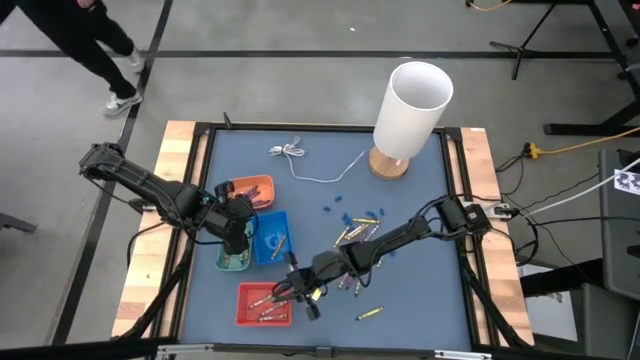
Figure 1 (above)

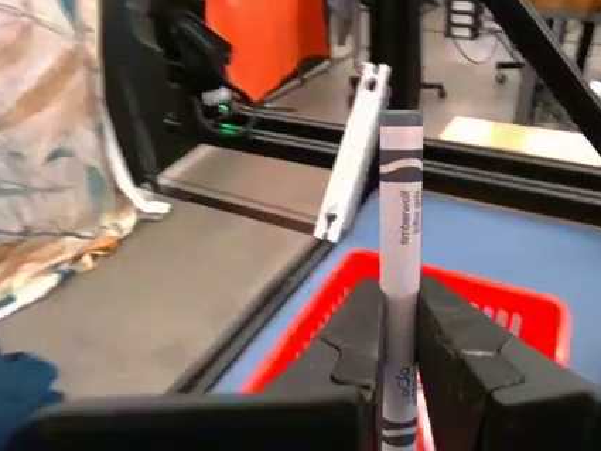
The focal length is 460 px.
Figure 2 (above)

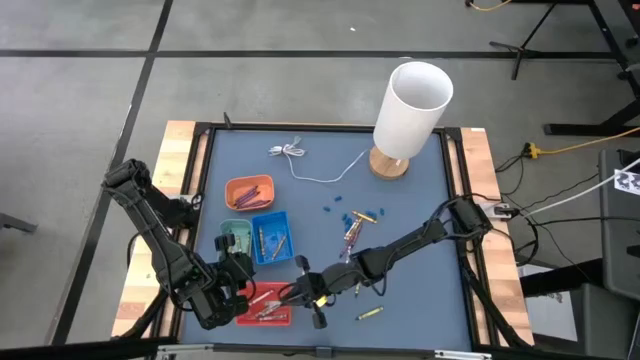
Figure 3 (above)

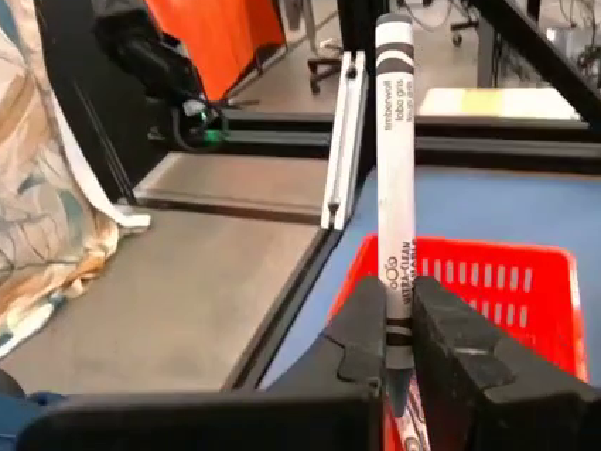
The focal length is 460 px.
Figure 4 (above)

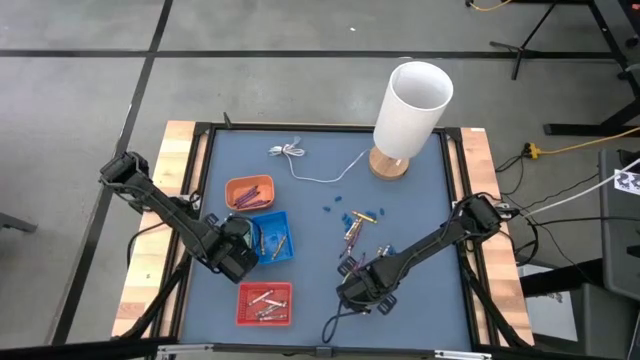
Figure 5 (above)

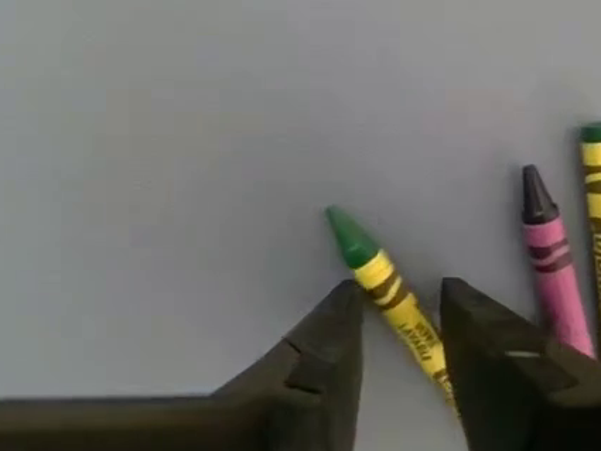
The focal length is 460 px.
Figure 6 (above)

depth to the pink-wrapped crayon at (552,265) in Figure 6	9.4 cm
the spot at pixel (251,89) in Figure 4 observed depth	302.9 cm
